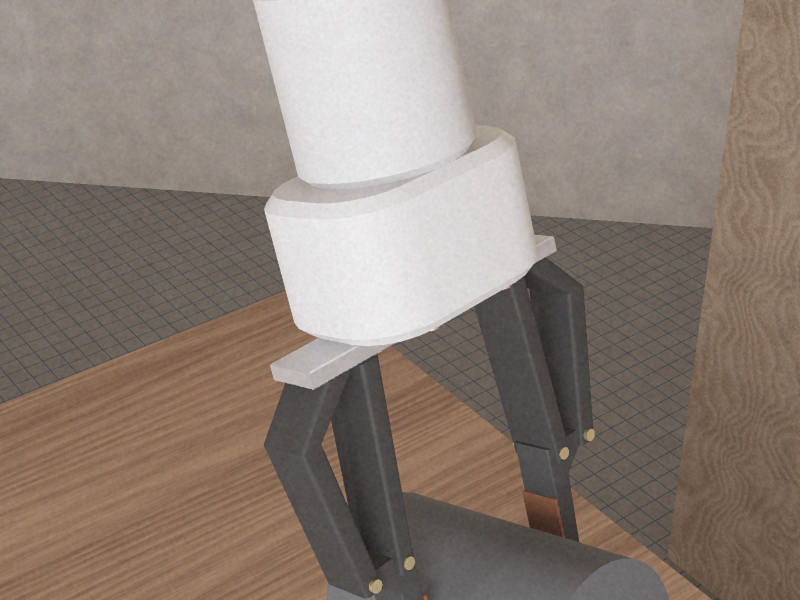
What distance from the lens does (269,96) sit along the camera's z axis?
2938 millimetres

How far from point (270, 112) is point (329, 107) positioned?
101.39 inches

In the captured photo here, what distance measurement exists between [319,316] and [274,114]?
2563 mm

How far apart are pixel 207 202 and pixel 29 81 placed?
17.90 inches

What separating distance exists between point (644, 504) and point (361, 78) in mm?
1923

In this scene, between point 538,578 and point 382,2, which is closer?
point 382,2

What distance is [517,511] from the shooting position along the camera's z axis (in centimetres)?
110.2

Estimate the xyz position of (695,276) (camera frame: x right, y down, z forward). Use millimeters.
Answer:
(589, -47, 2802)

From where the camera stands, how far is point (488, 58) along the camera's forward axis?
2816 millimetres

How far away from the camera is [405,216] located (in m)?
0.42

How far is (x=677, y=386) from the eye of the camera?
2.51 meters

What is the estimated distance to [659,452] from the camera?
7.732 feet

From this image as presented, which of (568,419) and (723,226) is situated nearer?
(568,419)

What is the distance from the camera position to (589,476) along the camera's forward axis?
90.86 inches

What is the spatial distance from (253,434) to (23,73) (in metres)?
2.02

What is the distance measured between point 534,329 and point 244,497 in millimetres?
666

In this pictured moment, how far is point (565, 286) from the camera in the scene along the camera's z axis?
1.642ft

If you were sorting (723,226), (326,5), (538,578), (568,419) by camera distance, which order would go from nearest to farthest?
(326,5) < (538,578) < (568,419) < (723,226)

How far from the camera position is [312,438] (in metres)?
0.43

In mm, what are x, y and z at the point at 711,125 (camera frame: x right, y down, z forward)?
(626, -351, 2825)

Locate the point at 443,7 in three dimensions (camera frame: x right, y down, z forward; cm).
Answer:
(1.3, -8.8, 42.4)

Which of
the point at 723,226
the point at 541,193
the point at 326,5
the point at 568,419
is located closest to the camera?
the point at 326,5

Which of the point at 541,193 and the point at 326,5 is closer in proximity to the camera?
the point at 326,5
